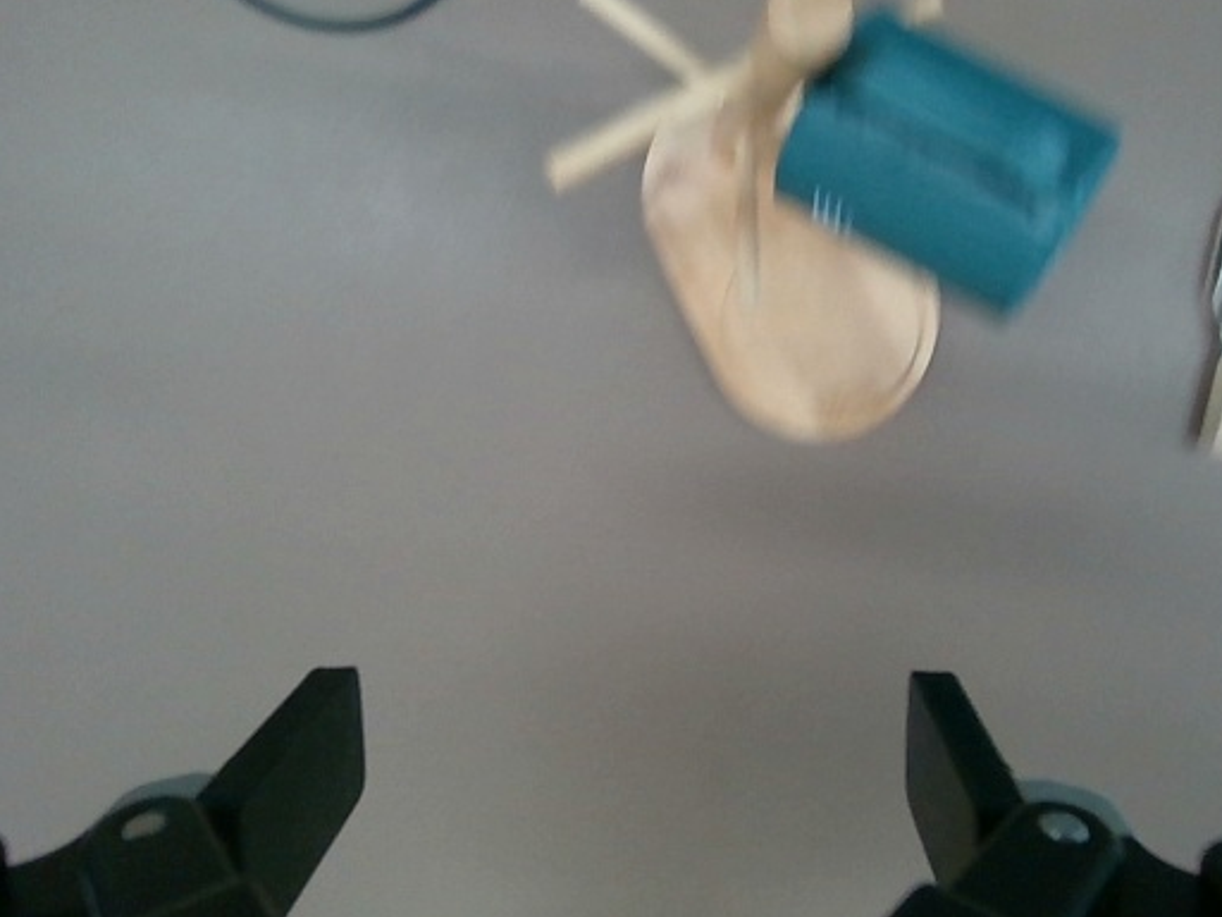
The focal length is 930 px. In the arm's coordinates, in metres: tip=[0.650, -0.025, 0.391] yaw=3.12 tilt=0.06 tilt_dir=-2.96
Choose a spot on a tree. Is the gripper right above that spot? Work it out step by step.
Tree: pixel (812, 335)
Where the gripper would land: (640, 430)
Error right in the picture: about 0.103 m
Error up in the picture: about 0.055 m
Picture right, in the arm's axes = (cos(yaw), sin(yaw)) = (cos(3.12), sin(3.12)) = (-1.000, 0.022)
Picture up, in the arm's axes = (-sin(yaw), cos(yaw)) = (-0.022, -1.000)
Move = error right * picture right + error up * picture up = 0.103 * (-1.000, 0.022) + 0.055 * (-0.022, -1.000) = (-0.104, -0.053) m
Goal = tip + move = (0.650, -0.025) + (-0.104, -0.053) = (0.546, -0.078) m
Length of the move = sqrt((-0.104)^2 + (-0.053)^2) = 0.117 m
Lined up (within 0.02 m)? 0.117 >= 0.02, so no
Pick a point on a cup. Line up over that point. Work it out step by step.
Cup: pixel (948, 165)
Where the gripper would land: (640, 430)
Error right in the picture: about 0.099 m
Error up in the picture: about 0.115 m
Picture right, in the arm's axes = (cos(yaw), sin(yaw)) = (cos(3.12), sin(3.12)) = (-1.000, 0.022)
Picture up, in the arm's axes = (-sin(yaw), cos(yaw)) = (-0.022, -1.000)
Move = error right * picture right + error up * picture up = 0.099 * (-1.000, 0.022) + 0.115 * (-0.022, -1.000) = (-0.102, -0.113) m
Goal = tip + move = (0.650, -0.025) + (-0.102, -0.113) = (0.548, -0.138) m
Length of the move = sqrt((-0.102)^2 + (-0.113)^2) = 0.152 m
Already lined up (within 0.02 m)? 0.152 >= 0.02, so no
